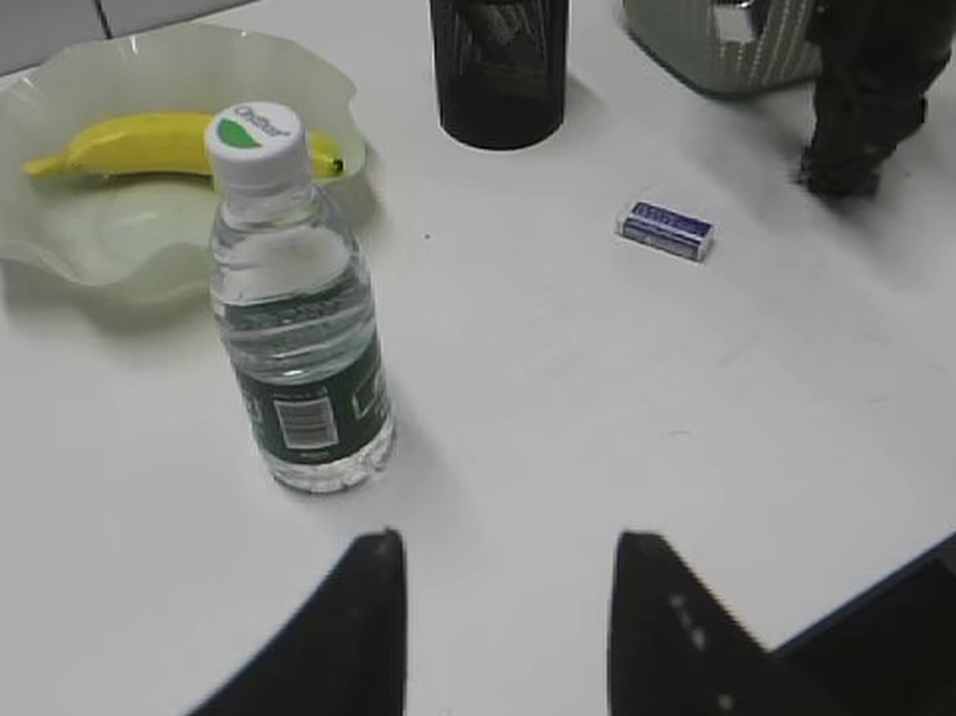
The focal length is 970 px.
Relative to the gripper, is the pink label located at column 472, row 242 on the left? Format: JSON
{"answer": null}
